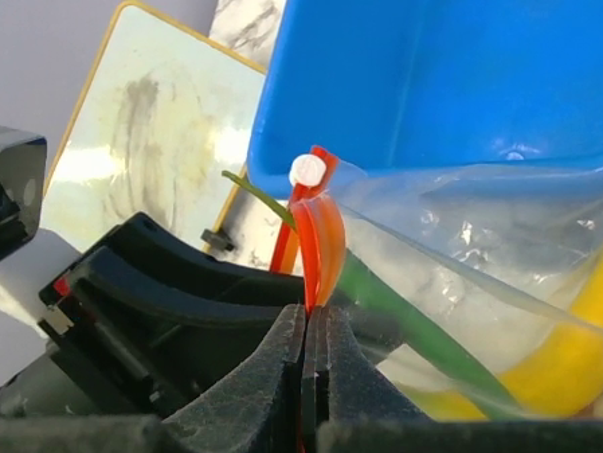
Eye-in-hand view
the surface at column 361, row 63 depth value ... 19 inches.
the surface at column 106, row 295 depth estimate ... 8 inches.
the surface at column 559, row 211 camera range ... 10 inches.
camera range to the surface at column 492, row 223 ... 10 inches.
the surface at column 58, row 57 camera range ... 31 inches.
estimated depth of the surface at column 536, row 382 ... 10 inches.
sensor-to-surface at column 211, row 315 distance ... 8 inches.
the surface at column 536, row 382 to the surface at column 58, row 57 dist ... 30 inches.
